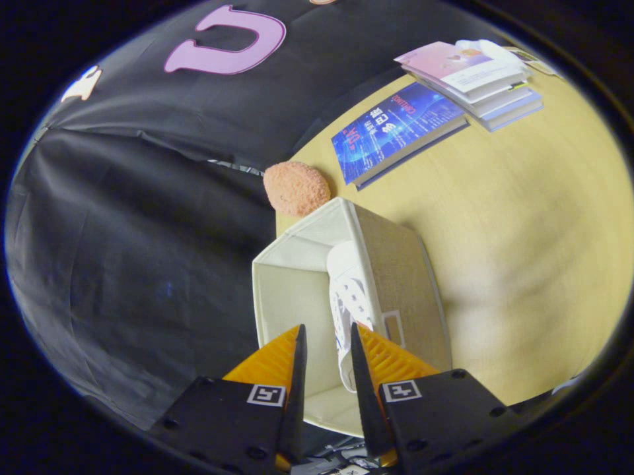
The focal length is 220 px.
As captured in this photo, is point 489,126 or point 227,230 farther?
point 227,230

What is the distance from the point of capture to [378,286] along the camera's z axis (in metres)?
0.157

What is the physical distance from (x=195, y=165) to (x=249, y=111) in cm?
28.1

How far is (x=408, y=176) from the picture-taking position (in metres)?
0.334

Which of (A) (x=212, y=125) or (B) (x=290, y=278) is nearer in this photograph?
(B) (x=290, y=278)

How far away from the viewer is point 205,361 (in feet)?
1.455

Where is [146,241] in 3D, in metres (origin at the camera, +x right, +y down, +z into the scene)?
(-0.489, 0.005, 0.481)

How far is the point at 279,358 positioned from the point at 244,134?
2.534ft

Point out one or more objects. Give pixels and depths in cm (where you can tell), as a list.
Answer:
- table (526, 230)
- blue book (394, 128): 33.1 cm
- beige fabric storage box (405, 277): 19.9 cm

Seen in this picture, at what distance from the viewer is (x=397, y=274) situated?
19.0 cm

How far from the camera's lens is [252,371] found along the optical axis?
0.271ft

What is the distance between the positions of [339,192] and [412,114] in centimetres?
24.5

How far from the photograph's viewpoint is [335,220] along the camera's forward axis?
0.719ft

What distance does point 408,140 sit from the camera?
30.3 centimetres

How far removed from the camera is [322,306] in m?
0.349

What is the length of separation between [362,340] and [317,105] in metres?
0.737

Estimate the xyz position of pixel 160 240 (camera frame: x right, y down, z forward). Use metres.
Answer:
(-0.452, 0.004, 0.509)

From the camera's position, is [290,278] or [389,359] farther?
[290,278]
